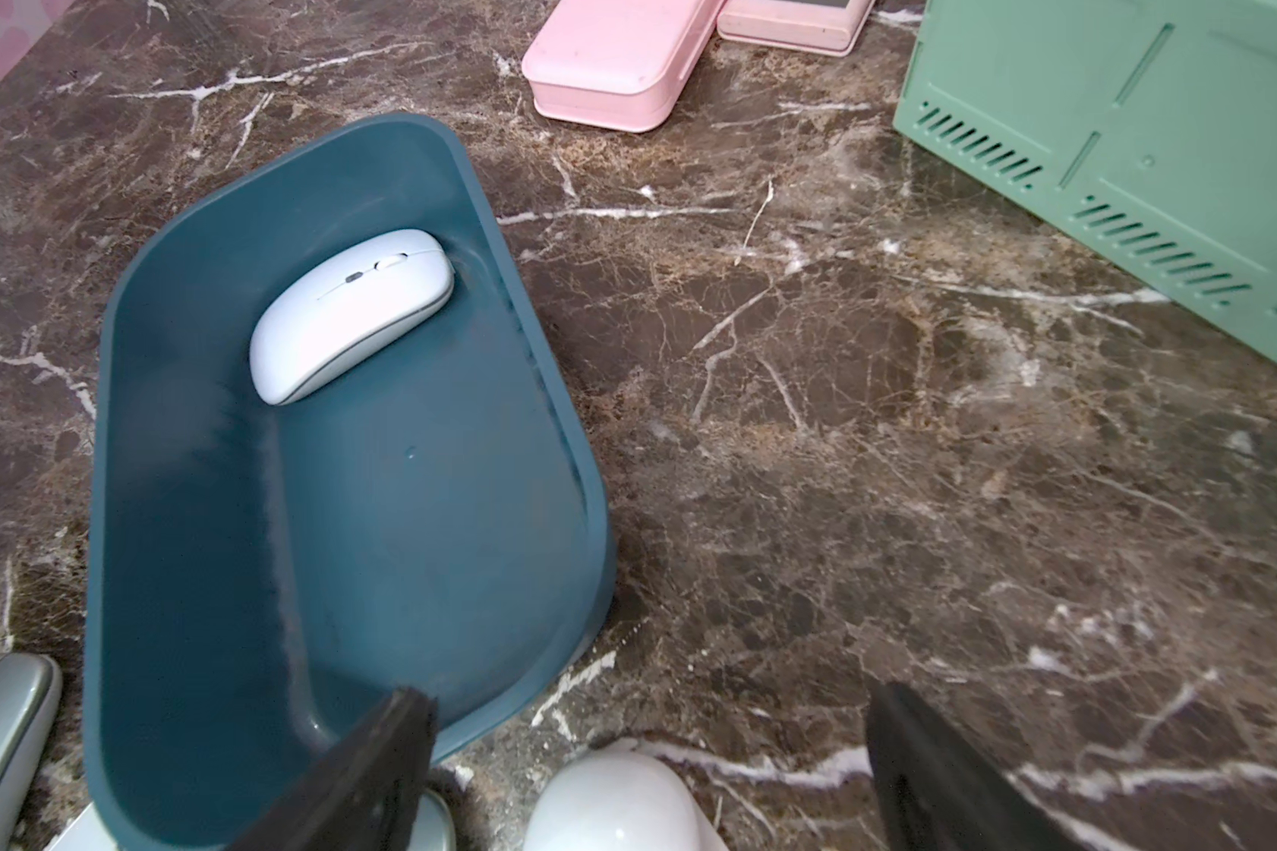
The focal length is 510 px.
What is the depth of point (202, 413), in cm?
23.1
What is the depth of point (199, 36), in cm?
43.1
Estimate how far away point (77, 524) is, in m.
0.261
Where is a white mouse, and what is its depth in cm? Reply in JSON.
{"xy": [370, 293], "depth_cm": 24.8}
